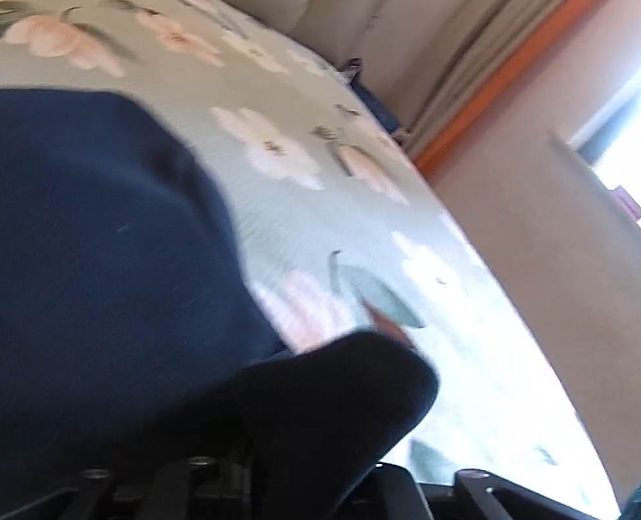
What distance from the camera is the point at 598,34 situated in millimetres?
1516

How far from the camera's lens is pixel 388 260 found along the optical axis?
67.6 centimetres

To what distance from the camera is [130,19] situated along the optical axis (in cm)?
73.5

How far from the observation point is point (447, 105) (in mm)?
1857

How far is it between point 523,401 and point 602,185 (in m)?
1.123

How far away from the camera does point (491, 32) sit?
175.4 cm

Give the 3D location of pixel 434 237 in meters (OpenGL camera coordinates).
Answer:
(0.222, 0.046, -0.935)

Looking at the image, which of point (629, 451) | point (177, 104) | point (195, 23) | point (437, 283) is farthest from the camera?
point (629, 451)

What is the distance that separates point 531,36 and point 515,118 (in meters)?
0.346

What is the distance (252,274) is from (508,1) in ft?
6.285

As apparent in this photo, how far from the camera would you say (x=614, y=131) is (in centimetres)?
149.4

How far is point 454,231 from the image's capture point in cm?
108.4

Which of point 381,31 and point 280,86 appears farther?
point 381,31

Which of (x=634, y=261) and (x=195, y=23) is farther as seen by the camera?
(x=634, y=261)

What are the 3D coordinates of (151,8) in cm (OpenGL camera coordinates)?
(-33.1, 52.6, -86.1)

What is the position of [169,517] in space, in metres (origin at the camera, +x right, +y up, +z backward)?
(-0.025, -0.042, -0.069)

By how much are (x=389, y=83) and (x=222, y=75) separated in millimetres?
1481

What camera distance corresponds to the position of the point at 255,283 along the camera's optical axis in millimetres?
414

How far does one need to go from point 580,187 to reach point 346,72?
3.092 feet

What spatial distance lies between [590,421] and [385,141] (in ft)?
3.577

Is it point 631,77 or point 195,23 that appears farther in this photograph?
point 631,77

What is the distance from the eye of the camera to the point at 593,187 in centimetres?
148.9

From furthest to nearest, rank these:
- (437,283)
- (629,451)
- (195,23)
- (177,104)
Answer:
(629,451) → (195,23) → (437,283) → (177,104)
